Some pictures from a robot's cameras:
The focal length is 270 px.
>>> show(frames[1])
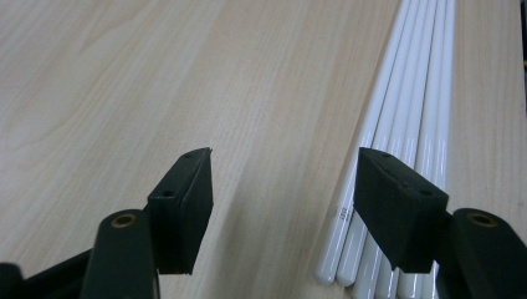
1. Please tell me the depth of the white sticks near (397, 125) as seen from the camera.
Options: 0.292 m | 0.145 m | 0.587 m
0.145 m
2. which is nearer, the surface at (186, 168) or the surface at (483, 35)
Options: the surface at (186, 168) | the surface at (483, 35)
the surface at (186, 168)
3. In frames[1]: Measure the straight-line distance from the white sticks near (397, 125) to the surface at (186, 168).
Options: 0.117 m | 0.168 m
0.117 m
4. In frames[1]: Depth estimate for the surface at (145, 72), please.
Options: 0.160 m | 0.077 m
0.160 m
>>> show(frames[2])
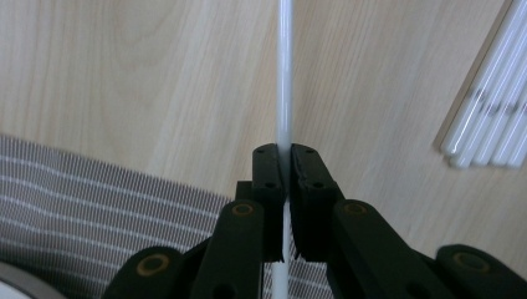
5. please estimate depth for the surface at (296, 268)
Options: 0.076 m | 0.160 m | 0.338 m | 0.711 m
0.160 m
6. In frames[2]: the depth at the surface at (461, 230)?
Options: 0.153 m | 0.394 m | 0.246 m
0.153 m
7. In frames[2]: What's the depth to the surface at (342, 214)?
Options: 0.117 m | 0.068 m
0.068 m
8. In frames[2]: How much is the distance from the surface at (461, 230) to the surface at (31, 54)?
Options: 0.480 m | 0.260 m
0.260 m
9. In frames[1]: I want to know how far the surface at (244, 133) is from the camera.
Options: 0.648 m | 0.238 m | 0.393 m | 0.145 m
0.145 m
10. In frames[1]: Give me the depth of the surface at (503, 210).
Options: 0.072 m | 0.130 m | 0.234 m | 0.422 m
0.130 m
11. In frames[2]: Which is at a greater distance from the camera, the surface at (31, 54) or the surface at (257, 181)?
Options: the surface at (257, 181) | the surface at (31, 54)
the surface at (31, 54)
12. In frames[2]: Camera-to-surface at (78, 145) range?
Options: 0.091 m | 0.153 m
0.153 m
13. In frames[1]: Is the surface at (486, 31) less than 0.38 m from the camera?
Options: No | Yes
Yes
